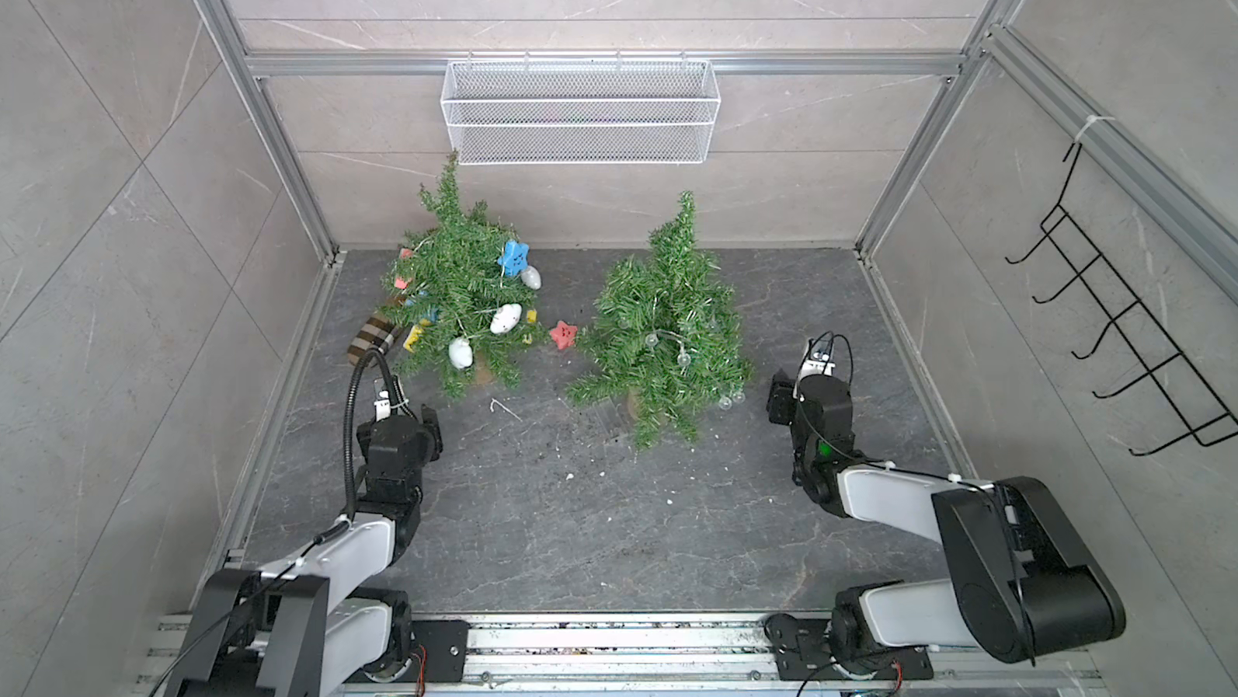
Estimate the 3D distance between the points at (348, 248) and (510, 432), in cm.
59.3
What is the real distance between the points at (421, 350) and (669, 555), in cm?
47.8
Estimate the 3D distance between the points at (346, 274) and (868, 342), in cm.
105.9
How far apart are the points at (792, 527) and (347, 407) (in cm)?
66.8
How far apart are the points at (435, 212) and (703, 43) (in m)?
0.527
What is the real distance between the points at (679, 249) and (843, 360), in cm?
54.9
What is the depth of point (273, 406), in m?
1.051
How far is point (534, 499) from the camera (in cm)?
88.9
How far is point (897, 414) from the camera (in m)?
0.987
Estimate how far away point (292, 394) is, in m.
1.029
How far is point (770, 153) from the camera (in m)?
1.098
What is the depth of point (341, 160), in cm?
110.0
